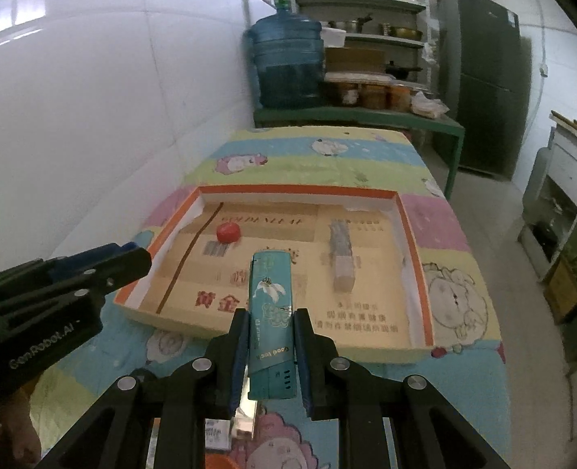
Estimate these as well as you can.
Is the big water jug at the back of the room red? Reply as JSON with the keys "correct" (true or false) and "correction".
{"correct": false, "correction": "The big water jug at the back is blue."}
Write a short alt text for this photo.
A black gripper holds a slim teal item over a table with a patterned pastel cloth and a shallow open tray.
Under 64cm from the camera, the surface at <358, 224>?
yes
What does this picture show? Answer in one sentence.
It shows a gripper's view of a cloth-covered table in a kitchen-like room, with a shallow tray holding a few small objects and pots and a refrigerator in the background.
